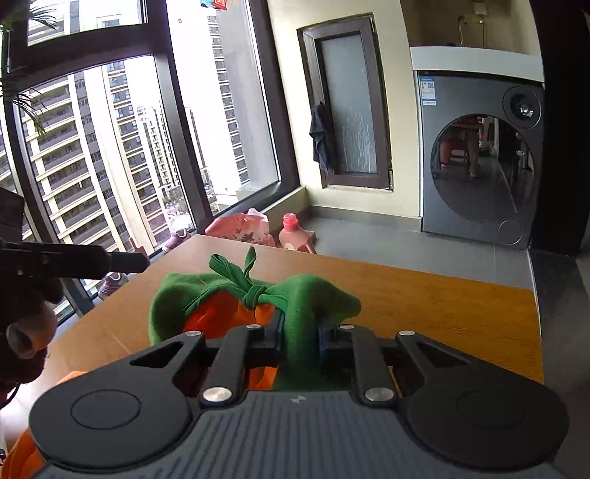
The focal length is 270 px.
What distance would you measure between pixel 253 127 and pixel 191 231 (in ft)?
2.851

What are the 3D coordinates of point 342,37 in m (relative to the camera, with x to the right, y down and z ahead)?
(0.241, -1.161, 1.155)

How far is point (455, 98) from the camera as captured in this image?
966mm

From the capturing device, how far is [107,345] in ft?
0.978

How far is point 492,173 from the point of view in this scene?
1.039 metres

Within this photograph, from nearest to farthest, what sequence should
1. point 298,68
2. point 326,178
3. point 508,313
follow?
1. point 508,313
2. point 298,68
3. point 326,178

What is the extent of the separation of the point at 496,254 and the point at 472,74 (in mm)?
901

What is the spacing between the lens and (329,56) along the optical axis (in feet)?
4.130

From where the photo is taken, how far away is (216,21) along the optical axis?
3.608 feet

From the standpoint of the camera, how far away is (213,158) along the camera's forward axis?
1.476 metres

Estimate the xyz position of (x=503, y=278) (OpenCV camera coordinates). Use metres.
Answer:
(0.944, 0.130, 1.008)

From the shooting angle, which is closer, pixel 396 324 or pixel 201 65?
pixel 396 324

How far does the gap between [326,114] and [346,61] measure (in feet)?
1.126

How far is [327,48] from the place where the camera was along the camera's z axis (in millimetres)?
1235

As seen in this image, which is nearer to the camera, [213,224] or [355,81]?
[213,224]

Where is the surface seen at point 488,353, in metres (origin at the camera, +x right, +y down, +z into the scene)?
(0.190, 0.103, 0.214)

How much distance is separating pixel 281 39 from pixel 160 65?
789 mm

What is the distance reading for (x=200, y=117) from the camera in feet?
4.238

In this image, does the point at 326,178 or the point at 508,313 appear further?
the point at 326,178

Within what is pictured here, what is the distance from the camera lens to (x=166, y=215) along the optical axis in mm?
1179

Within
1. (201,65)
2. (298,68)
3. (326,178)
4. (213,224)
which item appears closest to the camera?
(213,224)

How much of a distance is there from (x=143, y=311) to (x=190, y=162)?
36.69 inches

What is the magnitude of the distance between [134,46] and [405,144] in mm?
1381
